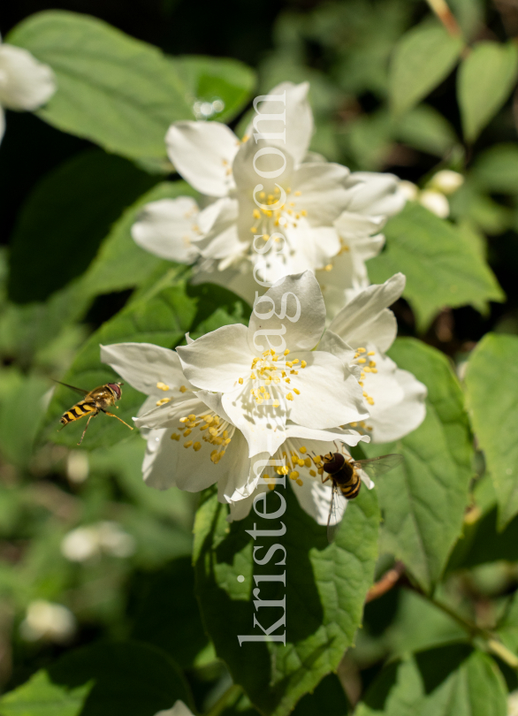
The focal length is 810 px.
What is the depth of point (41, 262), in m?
0.173
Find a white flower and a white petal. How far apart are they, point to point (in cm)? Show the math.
White flower: at (191, 426), depth ≈ 11.6 cm
White petal: at (146, 367), depth ≈ 11.5 cm
Offset across the image ≈ 1.1 cm
Depth offset = 11.6 - 11.5 = 0.1 cm
Straight-line distance = √(offset across the image² + depth offset²) = √(1.1² + 0.1²) = 1.1 cm
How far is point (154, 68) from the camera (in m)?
0.162
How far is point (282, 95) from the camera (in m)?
0.130
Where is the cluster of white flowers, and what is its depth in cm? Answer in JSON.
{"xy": [285, 341], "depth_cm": 11.5}
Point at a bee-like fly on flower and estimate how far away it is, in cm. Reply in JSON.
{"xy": [349, 480], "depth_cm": 11.8}
